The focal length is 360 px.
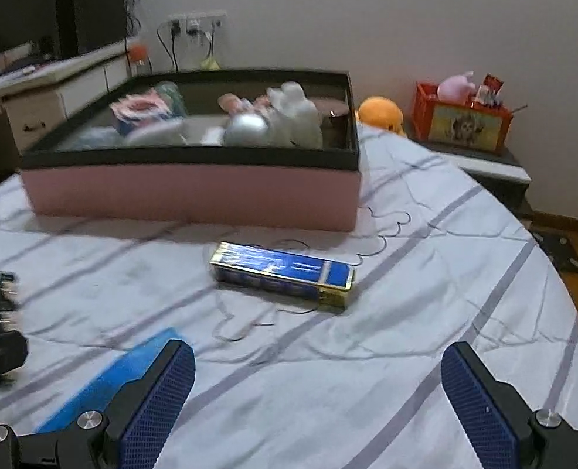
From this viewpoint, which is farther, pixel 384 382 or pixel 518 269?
pixel 518 269

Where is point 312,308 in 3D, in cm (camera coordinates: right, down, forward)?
(1.2, 3.9, 18.9)

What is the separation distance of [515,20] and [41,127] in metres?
1.70

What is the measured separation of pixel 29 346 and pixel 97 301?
0.171 ft

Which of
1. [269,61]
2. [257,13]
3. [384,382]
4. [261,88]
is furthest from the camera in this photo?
[269,61]

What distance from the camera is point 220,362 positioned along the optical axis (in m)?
0.16

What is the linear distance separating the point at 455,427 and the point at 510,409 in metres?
0.07

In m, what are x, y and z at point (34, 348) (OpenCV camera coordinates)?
(-0.147, 0.062, 0.161)

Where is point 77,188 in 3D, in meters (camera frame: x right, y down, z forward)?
(-0.166, -0.037, 0.247)

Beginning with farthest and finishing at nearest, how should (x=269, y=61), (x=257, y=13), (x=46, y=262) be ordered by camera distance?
(x=269, y=61)
(x=257, y=13)
(x=46, y=262)

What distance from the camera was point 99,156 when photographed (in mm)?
230

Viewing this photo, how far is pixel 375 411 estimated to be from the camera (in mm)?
140

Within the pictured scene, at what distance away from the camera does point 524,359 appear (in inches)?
6.06

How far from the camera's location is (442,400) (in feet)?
0.46

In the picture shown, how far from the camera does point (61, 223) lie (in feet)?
0.84

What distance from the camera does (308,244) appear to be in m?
0.23

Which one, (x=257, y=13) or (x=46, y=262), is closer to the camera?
(x=46, y=262)

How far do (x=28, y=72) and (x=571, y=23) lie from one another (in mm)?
2005

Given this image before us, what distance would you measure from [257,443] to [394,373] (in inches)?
2.78

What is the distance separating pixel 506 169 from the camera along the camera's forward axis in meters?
1.01

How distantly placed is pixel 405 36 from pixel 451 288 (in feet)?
4.05

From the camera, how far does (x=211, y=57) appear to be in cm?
125.5

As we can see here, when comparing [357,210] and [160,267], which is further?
[357,210]
